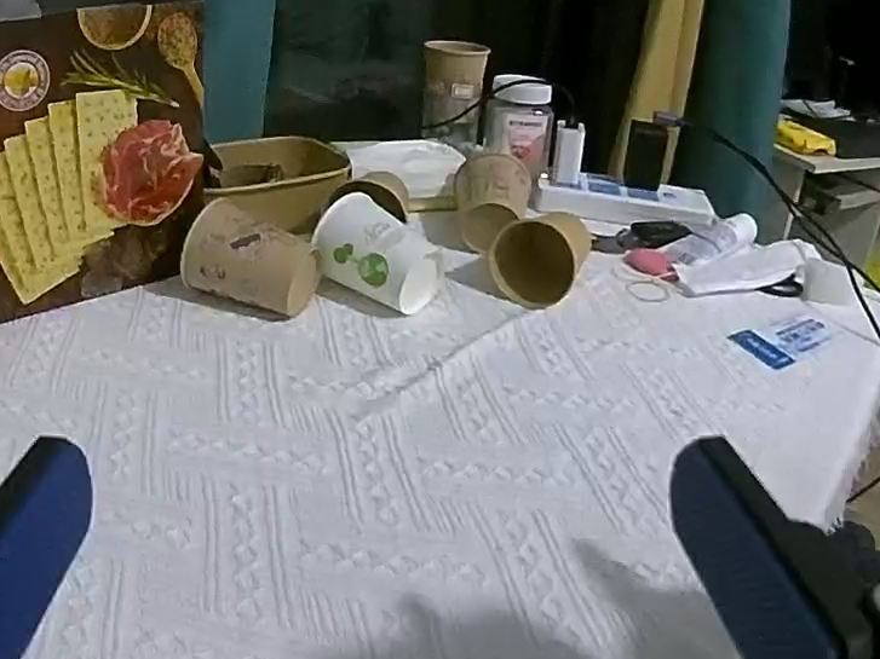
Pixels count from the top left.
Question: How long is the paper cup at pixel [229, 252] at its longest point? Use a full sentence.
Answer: Measured end to end, the paper cup at pixel [229, 252] is approximately 0.101 metres.

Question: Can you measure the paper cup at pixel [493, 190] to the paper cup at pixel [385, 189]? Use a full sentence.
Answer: The distance from the paper cup at pixel [493, 190] to the paper cup at pixel [385, 189] is 0.108 metres.

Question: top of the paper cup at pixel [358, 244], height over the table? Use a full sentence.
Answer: The top of the paper cup at pixel [358, 244] is 0.067 metres above the table.

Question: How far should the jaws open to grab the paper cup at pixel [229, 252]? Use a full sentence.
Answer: The span of the paper cup at pixel [229, 252] from edge to edge is 0.061 metres.

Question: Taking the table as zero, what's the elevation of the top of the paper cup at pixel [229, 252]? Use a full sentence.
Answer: Measured up from the table, the highest point of the paper cup at pixel [229, 252] is at 0.066 metres.

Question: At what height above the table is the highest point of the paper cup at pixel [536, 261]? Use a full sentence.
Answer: The top of the paper cup at pixel [536, 261] is 0.069 metres above the table.

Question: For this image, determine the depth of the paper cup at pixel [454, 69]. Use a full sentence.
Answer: The range from the camera to the paper cup at pixel [454, 69] is 0.823 metres.

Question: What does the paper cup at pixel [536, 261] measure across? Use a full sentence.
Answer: The paper cup at pixel [536, 261] has a width of 0.072 metres.

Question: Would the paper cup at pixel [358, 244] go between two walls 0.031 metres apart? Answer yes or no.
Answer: no

